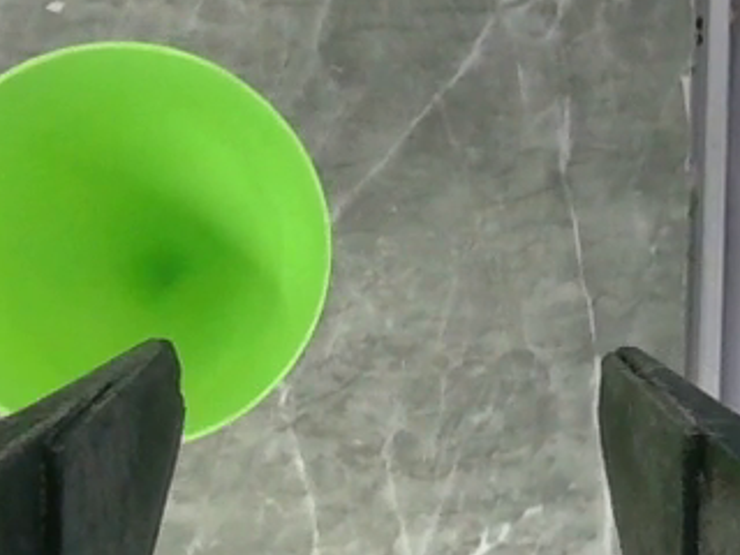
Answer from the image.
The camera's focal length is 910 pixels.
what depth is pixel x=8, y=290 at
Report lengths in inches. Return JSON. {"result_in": 8.5}
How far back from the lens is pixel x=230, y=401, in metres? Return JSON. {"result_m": 0.195}
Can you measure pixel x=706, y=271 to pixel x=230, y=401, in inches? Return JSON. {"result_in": 10.8}
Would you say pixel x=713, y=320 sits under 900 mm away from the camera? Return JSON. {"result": true}
